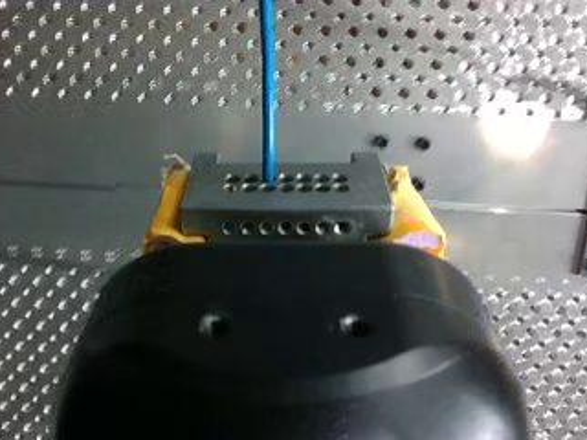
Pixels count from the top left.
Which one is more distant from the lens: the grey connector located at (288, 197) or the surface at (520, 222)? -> The surface at (520, 222) is further.
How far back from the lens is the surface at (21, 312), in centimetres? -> 45.3 cm from the camera.
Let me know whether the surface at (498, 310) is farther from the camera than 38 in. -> nope
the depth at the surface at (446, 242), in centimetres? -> Looks like 43.0 cm.
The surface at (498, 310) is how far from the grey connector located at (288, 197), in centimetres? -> Straight line: 37.8 cm.
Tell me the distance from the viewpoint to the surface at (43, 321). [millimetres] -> Close to 455 mm.
